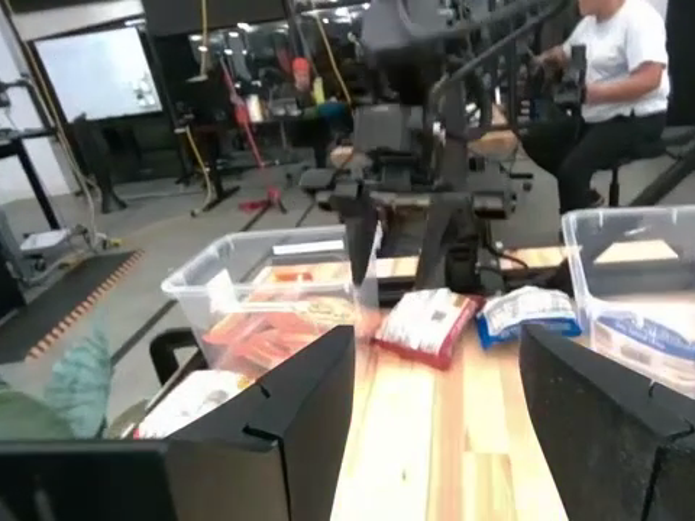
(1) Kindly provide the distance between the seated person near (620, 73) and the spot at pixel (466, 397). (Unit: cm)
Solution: 182 centimeters
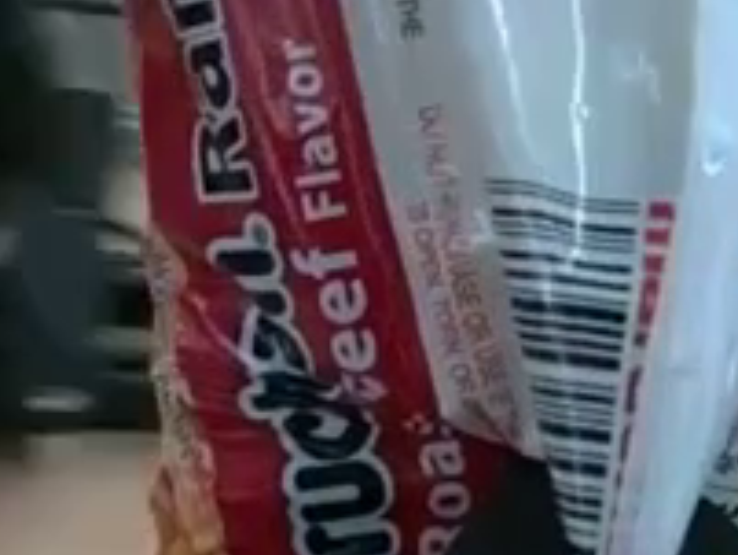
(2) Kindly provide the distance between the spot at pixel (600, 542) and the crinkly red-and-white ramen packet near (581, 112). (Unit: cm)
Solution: 4 centimeters
